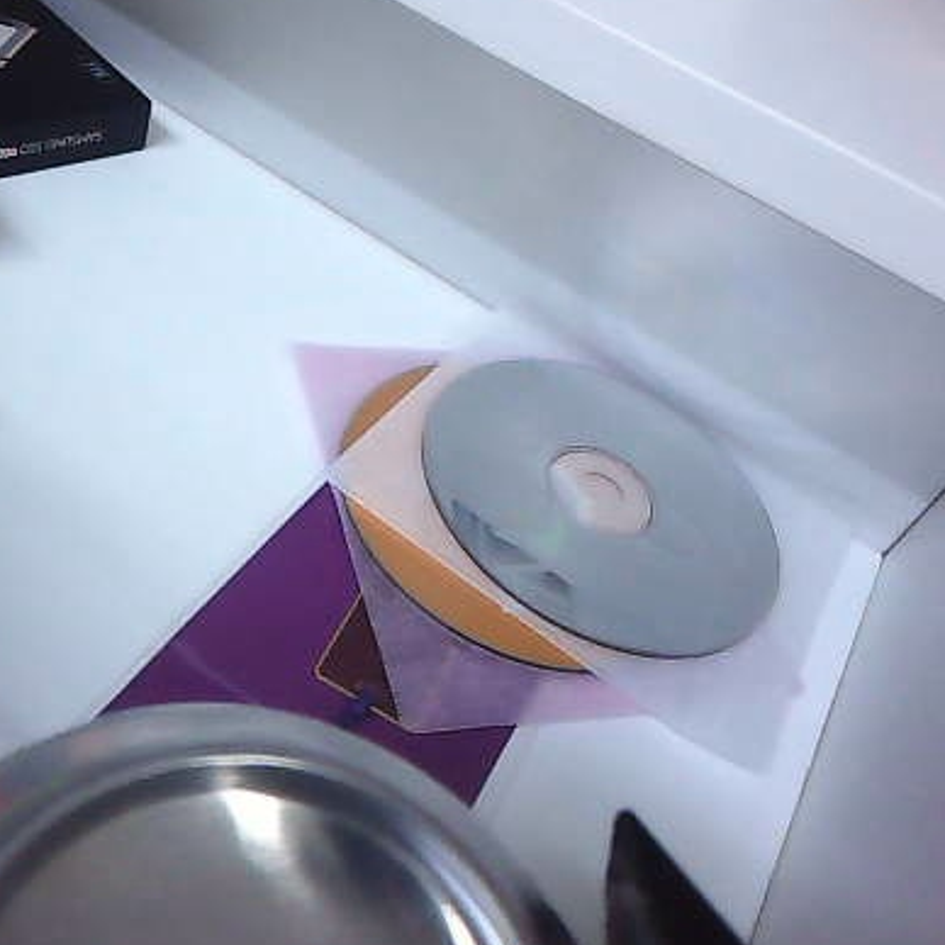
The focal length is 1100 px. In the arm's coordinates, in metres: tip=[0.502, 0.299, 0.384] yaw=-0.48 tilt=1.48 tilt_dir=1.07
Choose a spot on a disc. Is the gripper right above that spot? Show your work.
Disc: at (607, 515)
Spot straight below the gripper: (234, 819)
Offset right in the picture ≈ 0.124 m
Offset up in the picture ≈ 0.201 m
Picture right, in the arm's axes = (cos(yaw), sin(yaw)) = (cos(-0.48), sin(-0.48)) = (0.887, -0.462)
Picture up, in the arm's axes = (-sin(yaw), cos(yaw)) = (0.462, 0.887)
Move = offset right × picture right + offset up × picture up = 0.124 × (0.887, -0.462) + 0.201 × (0.462, 0.887) = (0.203, 0.121) m
Target = tip + move = (0.502, 0.299) + (0.203, 0.121) = (0.705, 0.420) m
Length of the move = √(0.203² + 0.121²) = 0.236 m
Lined up (within 0.02 m)? 0.236 ≥ 0.02, so no
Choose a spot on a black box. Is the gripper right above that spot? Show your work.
Black box: at (1, 93)
Spot straight below the gripper: (234, 819)
Offset right in the picture ≈ -0.099 m
Offset up in the picture ≈ 0.324 m
Picture right, in the arm's axes = (cos(yaw), sin(yaw)) = (cos(-0.48), sin(-0.48)) = (0.887, -0.462)
Picture up, in the arm's axes = (-sin(yaw), cos(yaw)) = (0.462, 0.887)
Move = offset right × picture right + offset up × picture up = -0.099 × (0.887, -0.462) + 0.324 × (0.462, 0.887) = (0.062, 0.333) m
Target = tip + move = (0.502, 0.299) + (0.062, 0.333) = (0.564, 0.632) m
Length of the move = √(0.062² + 0.333²) = 0.339 m
Lined up (within 0.02 m)? 0.339 ≥ 0.02, so no
